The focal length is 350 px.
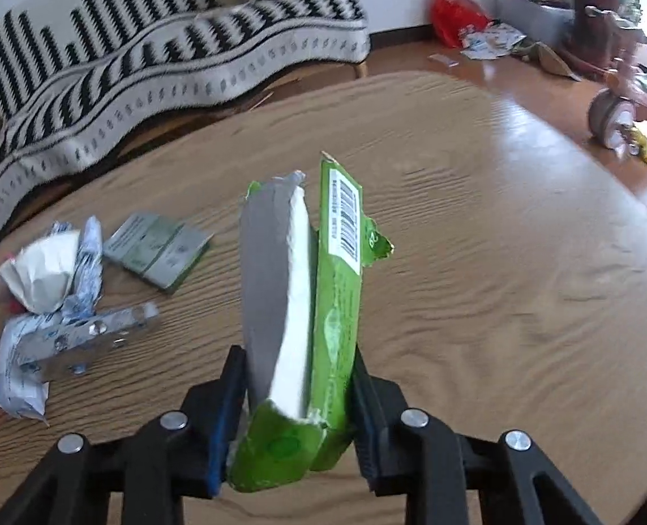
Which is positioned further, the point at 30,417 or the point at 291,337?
the point at 30,417

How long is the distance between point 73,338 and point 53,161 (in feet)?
2.579

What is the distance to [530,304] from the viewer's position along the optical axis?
0.201m

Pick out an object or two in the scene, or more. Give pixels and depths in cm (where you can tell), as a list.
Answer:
- torn green carton (321, 308): 10.2 cm
- pink tricycle (643, 98)
- black-and-white zigzag blanket (157, 47): 71.4 cm
- table (519, 268): 21.9 cm
- red bag (457, 19): 153.2 cm
- blue-white wrapper (18, 388): 16.1 cm

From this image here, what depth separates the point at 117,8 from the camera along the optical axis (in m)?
0.853

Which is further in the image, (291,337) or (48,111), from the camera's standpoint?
(48,111)

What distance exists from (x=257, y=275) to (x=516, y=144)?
0.322 meters

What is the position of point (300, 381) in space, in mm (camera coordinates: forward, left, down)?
(88, 6, 32)

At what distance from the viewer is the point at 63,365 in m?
0.182

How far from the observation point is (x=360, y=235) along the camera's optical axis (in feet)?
0.426

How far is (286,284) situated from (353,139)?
0.271 m

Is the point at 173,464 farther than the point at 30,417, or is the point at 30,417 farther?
the point at 30,417

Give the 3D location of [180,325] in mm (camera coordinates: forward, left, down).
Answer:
(228, 101, 45)

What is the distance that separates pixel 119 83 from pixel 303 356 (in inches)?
35.42

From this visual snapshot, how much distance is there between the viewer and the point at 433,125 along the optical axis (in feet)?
1.109

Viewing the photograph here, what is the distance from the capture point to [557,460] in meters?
0.138

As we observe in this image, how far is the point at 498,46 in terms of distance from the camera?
1596 millimetres

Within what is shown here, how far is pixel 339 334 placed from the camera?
102 millimetres
